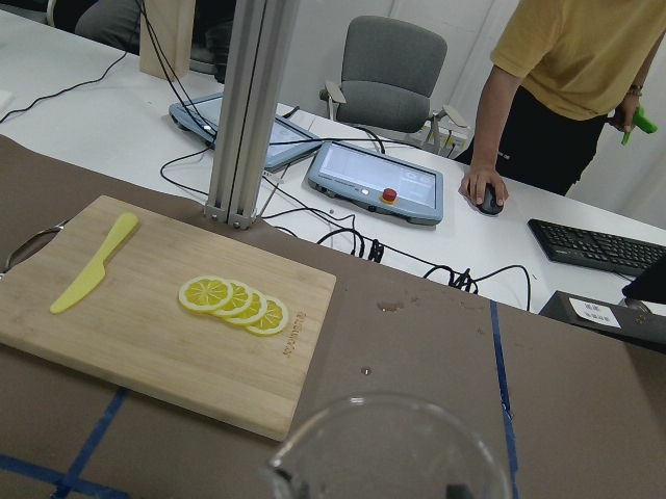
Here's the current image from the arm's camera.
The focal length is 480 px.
**Question:** the depth at the point at <156, 139>? (in cm) No need to be exact. Leave out the unit.
**Answer:** 100

**Question:** So how far away from us is the point at <533, 64> in this picture? (in cm) No need to be exact. Leave out the unit.
**Answer:** 122

**Question:** Which one is farther, camera-wise: the point at <510, 321> or the point at <8, 239>?
**Answer:** point at <510, 321>

**Question:** Give me the depth of the point at <415, 263>. (in cm) No need to be exact. Leave out the unit.
**Answer:** 90

**Question:** Report the depth value at the point at <299, 183>. (in cm) No need to be exact. Leave out the unit.
**Answer:** 101

**Question:** Please tell me the depth of the point at <393, 209> as seen from the camera. (in cm) No need to be exact. Leave out the unit.
**Answer:** 98

**Question:** Distance between the point at <299, 183> and the point at <533, 64> please
(in cm) No need to be exact. Leave out the unit.
**Answer:** 69

